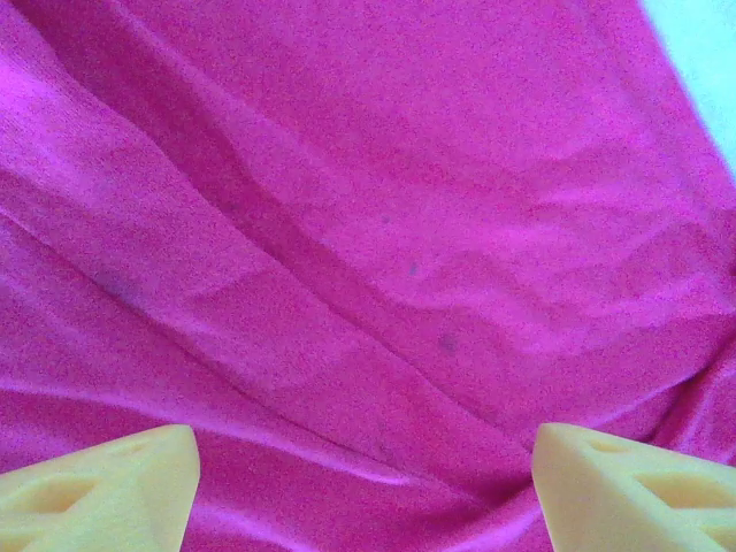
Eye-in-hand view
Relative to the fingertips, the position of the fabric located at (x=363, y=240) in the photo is higher.
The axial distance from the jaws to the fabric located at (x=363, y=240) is 8 cm.
